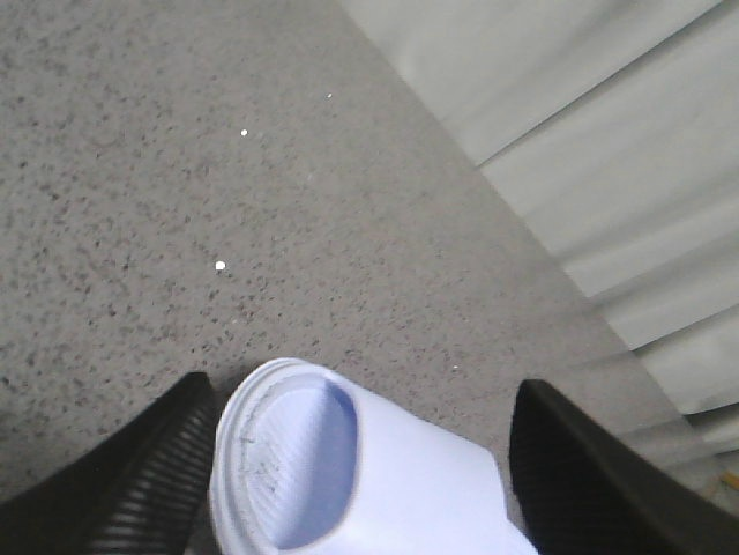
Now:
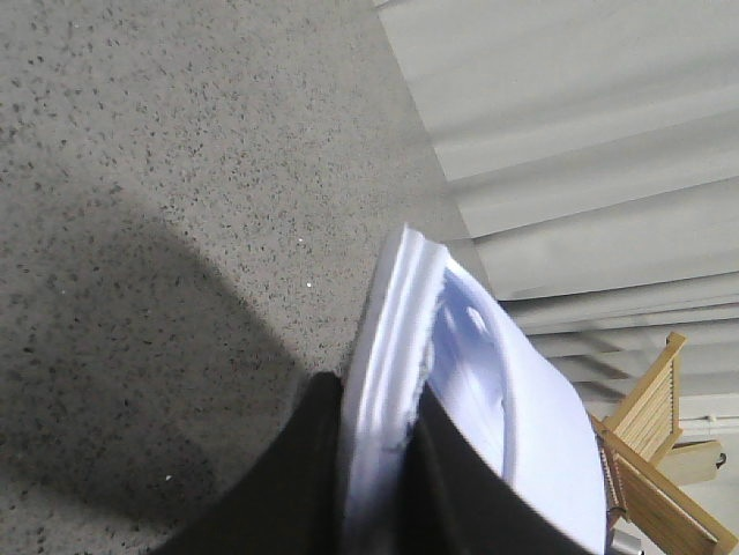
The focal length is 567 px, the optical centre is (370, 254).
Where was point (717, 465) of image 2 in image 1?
out of view
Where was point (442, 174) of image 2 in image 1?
[580, 291]
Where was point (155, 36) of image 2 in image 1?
[321, 231]
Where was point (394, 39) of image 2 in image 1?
[501, 186]
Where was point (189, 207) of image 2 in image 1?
[362, 348]
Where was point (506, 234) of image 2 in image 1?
[667, 339]
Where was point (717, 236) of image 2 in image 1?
out of view
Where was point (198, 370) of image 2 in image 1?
hidden
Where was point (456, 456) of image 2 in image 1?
on the gripper
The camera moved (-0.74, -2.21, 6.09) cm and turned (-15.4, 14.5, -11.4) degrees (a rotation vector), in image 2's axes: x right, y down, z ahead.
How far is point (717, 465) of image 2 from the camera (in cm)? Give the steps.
Match in image 1: out of view, so can't triangulate
Estimated depth ≈ 152.9 cm
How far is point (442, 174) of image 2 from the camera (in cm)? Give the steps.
Match in image 1: (580, 291)
Lens distortion: small
Without the rotation = (580, 291) rotated by (15.4, -14.5, 11.4) degrees = (433, 165)
Parallax in x = 433 - 442 = -9 px, too small to triangulate
Estimated depth ≈ 71.7 cm
